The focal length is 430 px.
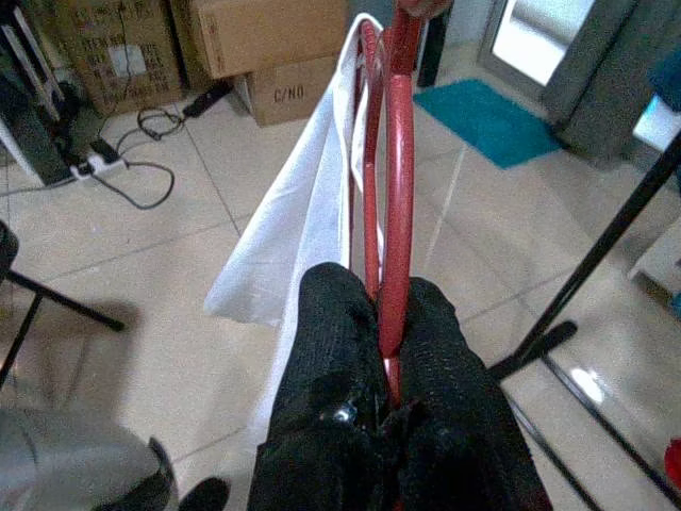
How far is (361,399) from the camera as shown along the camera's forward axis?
62mm

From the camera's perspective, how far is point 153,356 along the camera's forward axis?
91.1 cm

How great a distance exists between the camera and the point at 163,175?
1.27 metres

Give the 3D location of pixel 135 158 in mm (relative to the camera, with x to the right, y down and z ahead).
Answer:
(-649, -293, 1325)

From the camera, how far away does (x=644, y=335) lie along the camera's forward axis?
0.99m

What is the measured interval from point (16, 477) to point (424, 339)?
36.6cm

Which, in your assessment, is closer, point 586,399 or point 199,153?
point 586,399

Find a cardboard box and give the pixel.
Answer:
(285, 83)

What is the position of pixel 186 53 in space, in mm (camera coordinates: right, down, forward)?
(-538, -677, 1451)

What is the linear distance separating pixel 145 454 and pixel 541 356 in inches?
31.32

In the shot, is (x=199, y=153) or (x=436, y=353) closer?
(x=436, y=353)

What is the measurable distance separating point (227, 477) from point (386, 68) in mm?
856

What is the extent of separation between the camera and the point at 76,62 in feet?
4.22

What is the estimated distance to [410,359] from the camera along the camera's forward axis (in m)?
0.07

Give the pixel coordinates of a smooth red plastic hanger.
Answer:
(395, 160)

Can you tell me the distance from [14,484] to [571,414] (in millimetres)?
893

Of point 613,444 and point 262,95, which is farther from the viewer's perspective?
point 262,95

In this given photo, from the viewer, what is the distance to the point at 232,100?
4.980 ft

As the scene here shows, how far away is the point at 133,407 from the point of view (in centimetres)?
84.9
